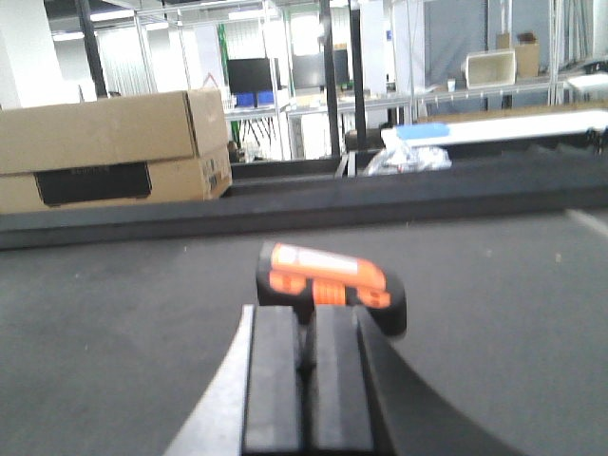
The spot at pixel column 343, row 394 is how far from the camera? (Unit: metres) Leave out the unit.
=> 0.082
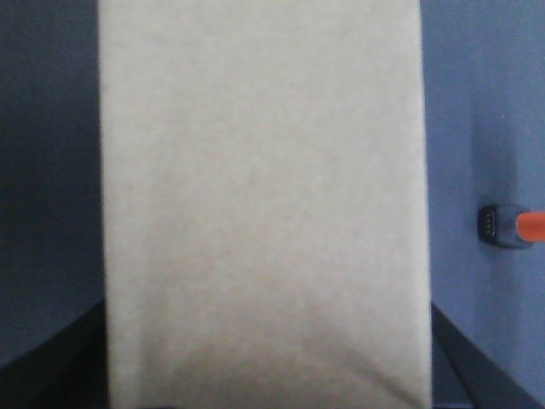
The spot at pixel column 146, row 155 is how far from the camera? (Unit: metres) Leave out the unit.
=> 0.081
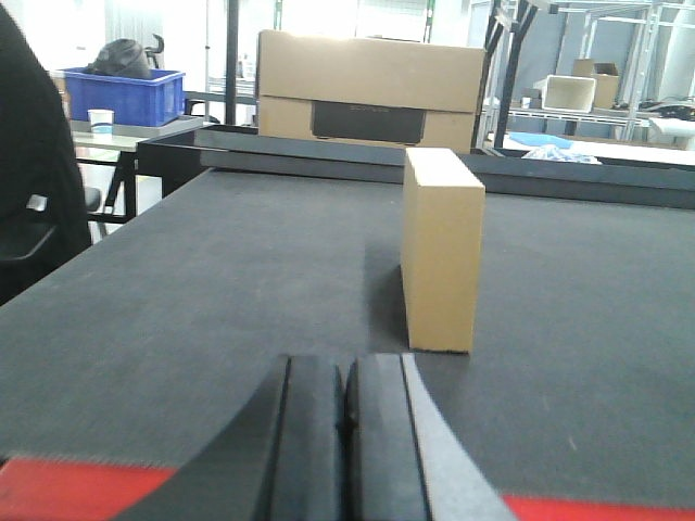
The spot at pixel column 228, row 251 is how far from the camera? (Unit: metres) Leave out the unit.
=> 0.693
